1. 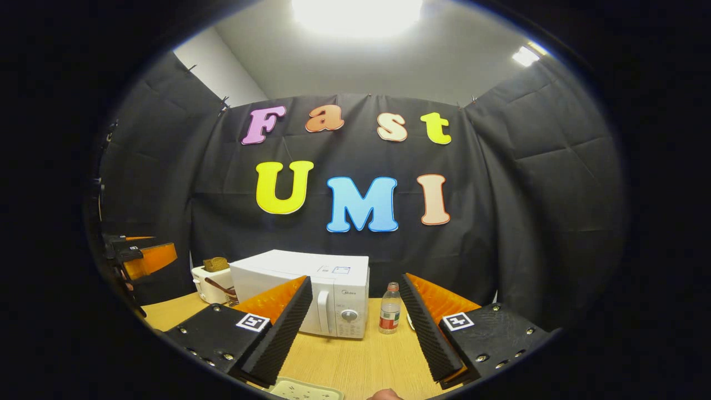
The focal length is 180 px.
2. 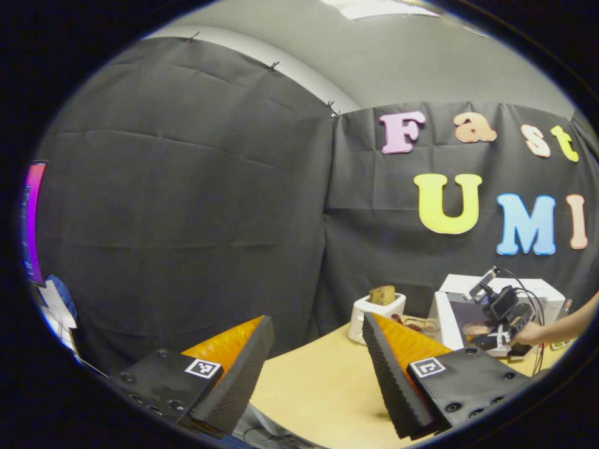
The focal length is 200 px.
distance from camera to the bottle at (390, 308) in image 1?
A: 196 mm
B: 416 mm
B: 416 mm
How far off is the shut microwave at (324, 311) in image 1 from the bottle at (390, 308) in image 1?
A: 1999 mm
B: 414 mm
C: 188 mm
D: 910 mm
C: 188 mm
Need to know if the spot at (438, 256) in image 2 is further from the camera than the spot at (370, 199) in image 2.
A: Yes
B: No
B: No
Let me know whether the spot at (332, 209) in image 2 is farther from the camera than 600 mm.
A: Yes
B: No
A: Yes
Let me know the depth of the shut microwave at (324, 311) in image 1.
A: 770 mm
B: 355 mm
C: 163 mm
B: 355 mm
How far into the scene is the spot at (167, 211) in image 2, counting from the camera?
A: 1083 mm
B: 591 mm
B: 591 mm
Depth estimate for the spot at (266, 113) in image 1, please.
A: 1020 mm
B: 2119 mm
A: 1020 mm
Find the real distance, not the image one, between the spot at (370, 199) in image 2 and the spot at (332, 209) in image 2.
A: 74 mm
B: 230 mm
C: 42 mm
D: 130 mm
B: 230 mm
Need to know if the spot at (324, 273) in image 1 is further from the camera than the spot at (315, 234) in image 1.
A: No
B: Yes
A: No
